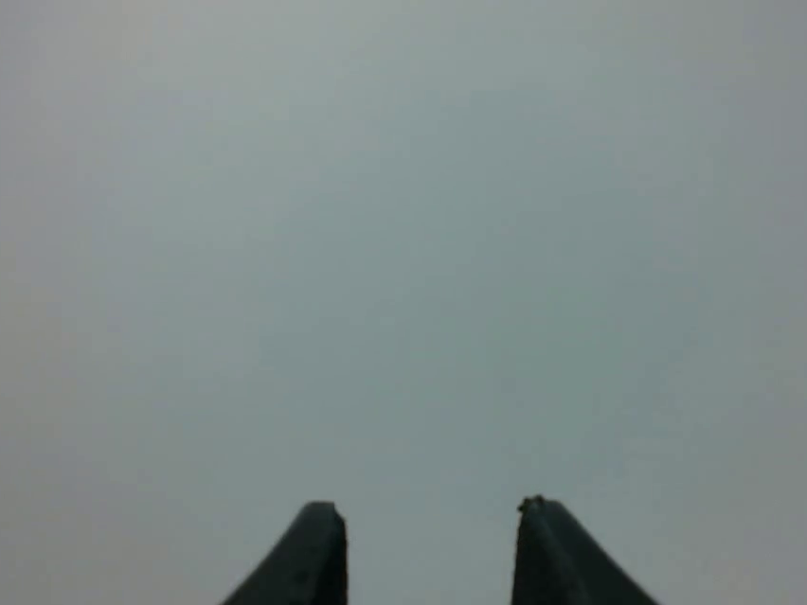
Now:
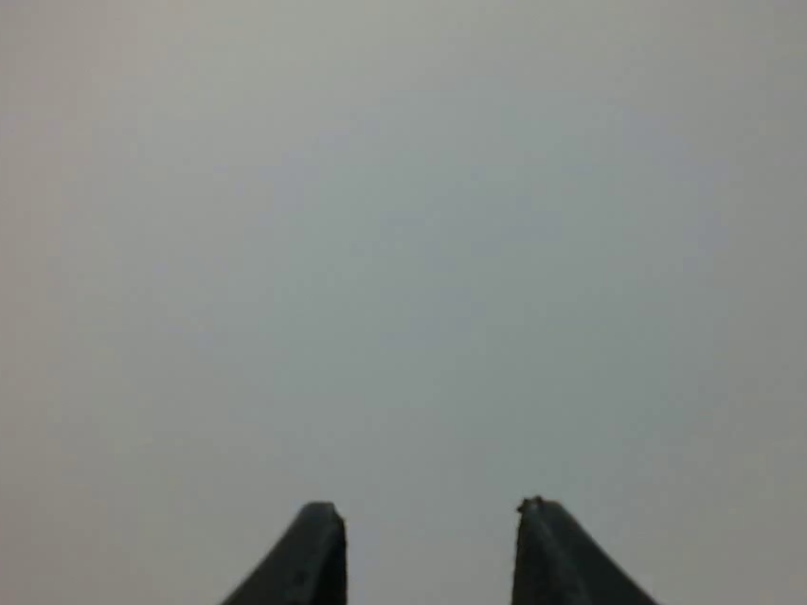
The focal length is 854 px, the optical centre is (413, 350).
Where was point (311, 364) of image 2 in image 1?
[333, 291]
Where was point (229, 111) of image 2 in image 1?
[252, 77]
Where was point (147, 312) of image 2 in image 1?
[181, 259]
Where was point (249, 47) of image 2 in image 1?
[268, 24]
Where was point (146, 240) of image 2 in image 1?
[180, 194]
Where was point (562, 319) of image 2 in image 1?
[567, 224]
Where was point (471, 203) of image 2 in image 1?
[472, 130]
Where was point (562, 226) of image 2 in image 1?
[558, 141]
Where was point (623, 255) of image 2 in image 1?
[618, 160]
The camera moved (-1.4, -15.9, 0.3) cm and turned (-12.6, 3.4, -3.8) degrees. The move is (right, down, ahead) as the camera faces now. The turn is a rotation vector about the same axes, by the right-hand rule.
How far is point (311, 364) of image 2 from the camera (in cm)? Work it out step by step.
Same point in image 1: (333, 291)
Lens distortion: small
Without the rotation = (333, 291) rotated by (12.6, -3.4, 3.8) degrees = (288, 88)
Disparity in y = 88 - 364 = -276 px
Pixels from centre = 88 - 350 = -262 px
Depth = (focal length * move down - pixels from centre * move ahead) / disparity = (854 * (-15.9) - (-262) * 0.3) / (-276) = (-13578.6 - (-78.6)) / (-276) = -13500 / (-276) = 48.9 cm
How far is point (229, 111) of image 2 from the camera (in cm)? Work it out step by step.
Same point in image 1: (252, 77)
Lens distortion: small
Without the rotation = (252, 77) rotated by (12.6, -3.4, 3.8) degrees = (206, -169)
Disparity in y = -169 - 111 = -280 px
Pixels from centre = -169 - 350 = -519 px
Depth = (focal length * move down - pixels from centre * move ahead) / disparity = (854 * (-15.9) - (-519) * 0.3) / (-280) = (-13578.6 - (-155.7)) / (-280) = -13422.9 / (-280) = 47.9 cm
